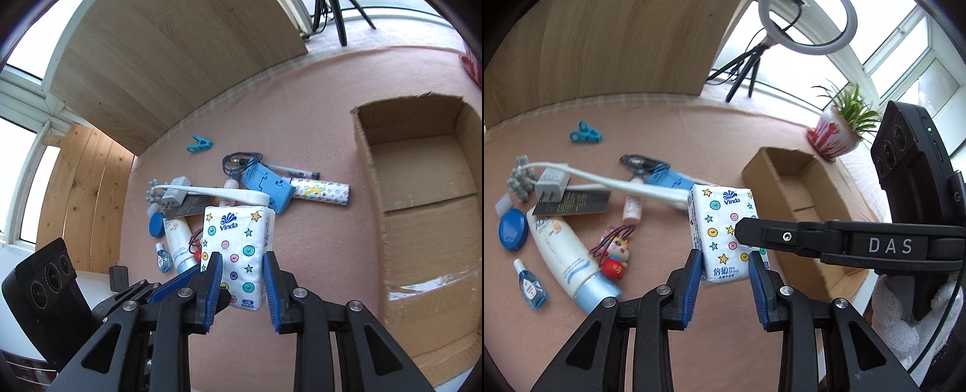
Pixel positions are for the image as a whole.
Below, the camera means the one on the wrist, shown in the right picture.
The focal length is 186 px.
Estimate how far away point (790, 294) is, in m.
0.074
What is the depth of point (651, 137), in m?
0.263
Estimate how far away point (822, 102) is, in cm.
88.1
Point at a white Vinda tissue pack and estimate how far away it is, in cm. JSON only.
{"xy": [721, 228], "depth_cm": 12.9}
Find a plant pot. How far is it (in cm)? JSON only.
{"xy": [833, 136], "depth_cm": 46.6}
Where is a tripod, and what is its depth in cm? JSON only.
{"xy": [746, 69], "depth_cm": 38.8}
